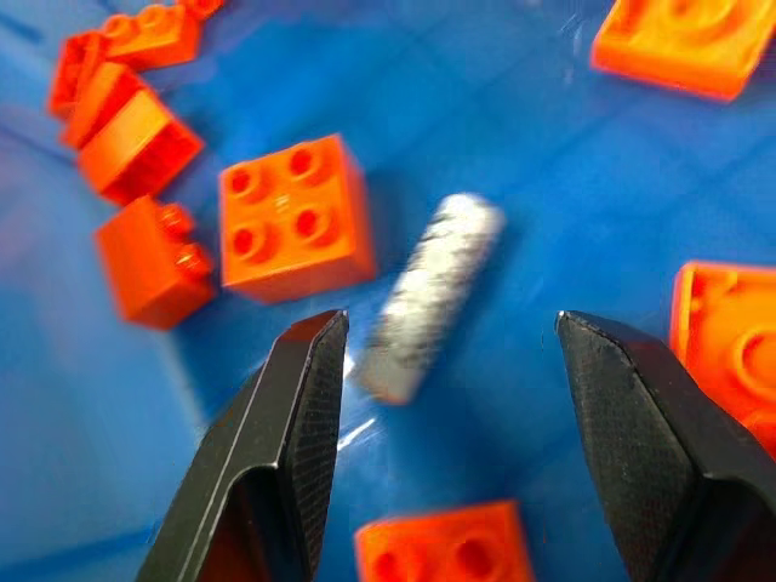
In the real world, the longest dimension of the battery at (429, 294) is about 5.5 centimetres.
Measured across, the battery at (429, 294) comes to 1.6 centimetres.
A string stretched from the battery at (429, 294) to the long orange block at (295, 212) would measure 3.9 centimetres.
